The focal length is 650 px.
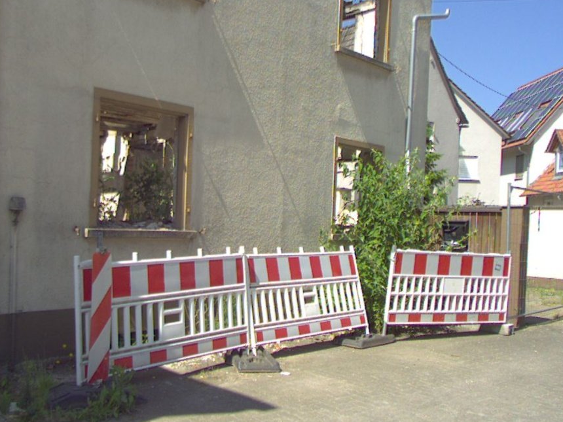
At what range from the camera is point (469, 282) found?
10515 millimetres

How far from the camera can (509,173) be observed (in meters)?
46.1

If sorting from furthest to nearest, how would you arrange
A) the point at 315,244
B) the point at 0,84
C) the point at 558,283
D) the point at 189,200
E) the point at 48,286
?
the point at 558,283
the point at 315,244
the point at 189,200
the point at 48,286
the point at 0,84

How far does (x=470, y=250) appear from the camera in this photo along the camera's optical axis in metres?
10.5

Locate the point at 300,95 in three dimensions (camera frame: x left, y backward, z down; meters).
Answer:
(-0.23, -8.73, -1.47)

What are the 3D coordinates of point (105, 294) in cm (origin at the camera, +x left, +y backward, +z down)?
(139, -496, 63)

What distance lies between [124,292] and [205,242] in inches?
83.4

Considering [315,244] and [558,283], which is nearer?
[315,244]

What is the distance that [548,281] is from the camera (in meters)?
16.2

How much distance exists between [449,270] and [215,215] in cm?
318

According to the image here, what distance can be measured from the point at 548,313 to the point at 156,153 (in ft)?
24.8

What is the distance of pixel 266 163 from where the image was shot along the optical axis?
8211mm

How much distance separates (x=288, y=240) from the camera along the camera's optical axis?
8.60m

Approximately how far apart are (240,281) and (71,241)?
1724 millimetres

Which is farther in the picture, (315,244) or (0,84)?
(315,244)

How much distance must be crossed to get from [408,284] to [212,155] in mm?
3489

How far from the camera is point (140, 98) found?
6.59m

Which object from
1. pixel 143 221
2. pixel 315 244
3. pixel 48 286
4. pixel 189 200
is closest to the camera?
pixel 48 286

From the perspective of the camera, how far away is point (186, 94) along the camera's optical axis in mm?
7122

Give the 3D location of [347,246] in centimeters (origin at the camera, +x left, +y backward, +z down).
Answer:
(-92, -965, 50)

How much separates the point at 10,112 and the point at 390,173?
5893 millimetres

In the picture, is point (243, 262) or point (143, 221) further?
point (143, 221)

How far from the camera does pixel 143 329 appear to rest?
666 centimetres
